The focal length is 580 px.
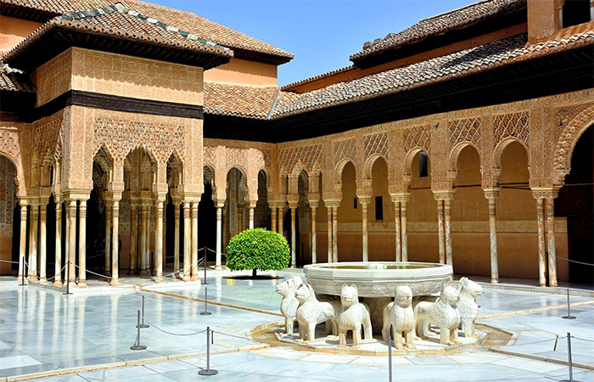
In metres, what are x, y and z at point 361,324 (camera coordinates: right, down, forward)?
(0.77, 1.60, 6.94)

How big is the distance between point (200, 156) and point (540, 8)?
9.59 meters

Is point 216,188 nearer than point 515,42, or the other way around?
point 515,42

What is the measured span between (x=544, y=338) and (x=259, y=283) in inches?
372

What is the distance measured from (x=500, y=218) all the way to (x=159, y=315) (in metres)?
10.9

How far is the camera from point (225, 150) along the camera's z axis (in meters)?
19.8

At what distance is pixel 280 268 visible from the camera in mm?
17578

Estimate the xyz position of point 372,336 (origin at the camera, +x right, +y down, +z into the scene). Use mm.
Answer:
(1005, 1925, 7680)

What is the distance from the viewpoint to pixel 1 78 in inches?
632

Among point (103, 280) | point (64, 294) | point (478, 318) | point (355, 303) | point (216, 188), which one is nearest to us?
point (355, 303)

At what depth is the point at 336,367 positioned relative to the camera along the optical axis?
20.1 ft

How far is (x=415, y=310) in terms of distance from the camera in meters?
7.29

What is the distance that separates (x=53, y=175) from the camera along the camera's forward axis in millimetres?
15484

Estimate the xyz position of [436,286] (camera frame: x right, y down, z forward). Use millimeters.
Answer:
(1864, 1275, 7750)

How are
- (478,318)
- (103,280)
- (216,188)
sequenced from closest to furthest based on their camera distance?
(478,318) → (103,280) → (216,188)

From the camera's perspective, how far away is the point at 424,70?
1648 cm

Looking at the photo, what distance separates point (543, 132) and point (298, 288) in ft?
27.2

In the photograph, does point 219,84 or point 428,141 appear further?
point 219,84

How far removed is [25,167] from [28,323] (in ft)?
26.4

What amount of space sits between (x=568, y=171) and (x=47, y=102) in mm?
13150

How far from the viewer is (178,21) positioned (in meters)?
23.0

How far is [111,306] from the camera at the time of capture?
37.7 ft

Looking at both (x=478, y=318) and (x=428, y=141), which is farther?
(x=428, y=141)
